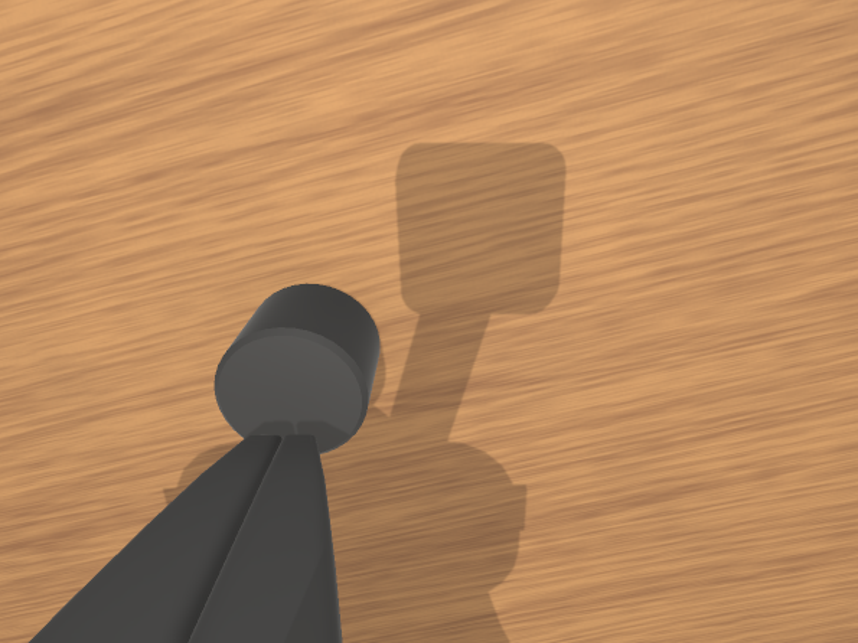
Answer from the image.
(1) Side of point (733, 153) with respect to the end effector: left or right? Format: JSON
Solution: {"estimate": "right"}
(2) Side of point (80, 508) with respect to the end effector: left or right? Format: JSON
Solution: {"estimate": "left"}
(3) The cylinder, left or right of the fingertips, and how much (cm)? Format: JSON Use signs: + is right.
Solution: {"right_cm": 0.3}
(4) For point (330, 97), what's the left/right correction for the gripper (cm)? Format: JSON Positive means right.
Solution: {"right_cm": 0.8}
